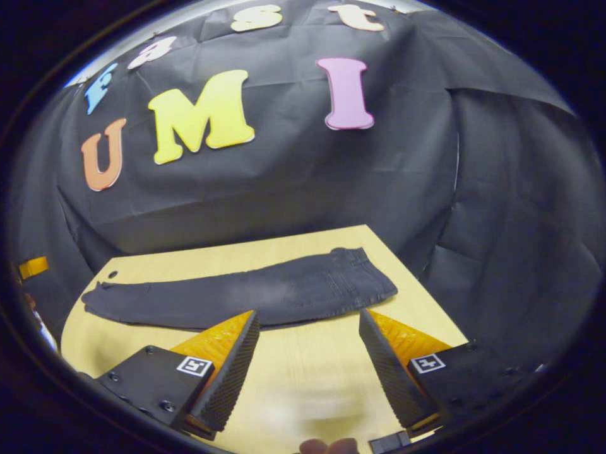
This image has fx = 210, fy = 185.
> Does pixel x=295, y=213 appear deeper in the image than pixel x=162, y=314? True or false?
true
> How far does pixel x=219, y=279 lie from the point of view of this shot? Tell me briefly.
It's 48.3 cm away.
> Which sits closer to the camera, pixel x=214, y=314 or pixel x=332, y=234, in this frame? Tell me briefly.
The nearer one is pixel x=214, y=314.
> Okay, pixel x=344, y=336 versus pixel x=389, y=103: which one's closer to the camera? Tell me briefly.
Pixel x=344, y=336 is the nearer one.
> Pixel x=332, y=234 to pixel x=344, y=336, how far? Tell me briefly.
That's roughly 42.6 cm.
